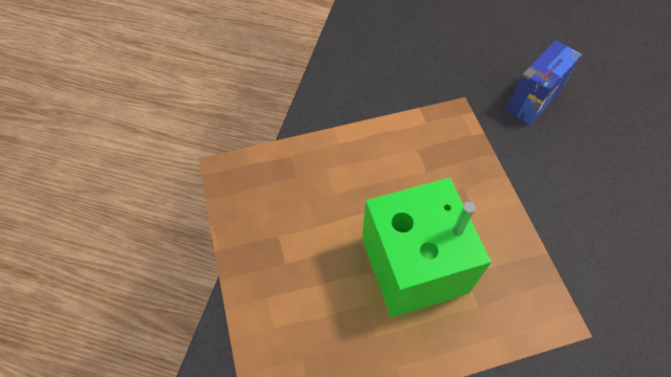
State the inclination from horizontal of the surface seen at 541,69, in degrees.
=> 0
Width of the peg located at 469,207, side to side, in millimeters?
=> 9
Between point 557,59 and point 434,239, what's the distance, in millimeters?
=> 262
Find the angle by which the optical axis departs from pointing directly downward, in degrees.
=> 30
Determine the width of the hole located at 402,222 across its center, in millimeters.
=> 18
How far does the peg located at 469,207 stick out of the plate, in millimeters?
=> 42
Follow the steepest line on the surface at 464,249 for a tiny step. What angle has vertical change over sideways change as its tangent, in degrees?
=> 0
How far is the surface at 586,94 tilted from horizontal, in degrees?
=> 0
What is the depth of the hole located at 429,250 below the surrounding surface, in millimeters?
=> 8
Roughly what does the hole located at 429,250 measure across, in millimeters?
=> 15
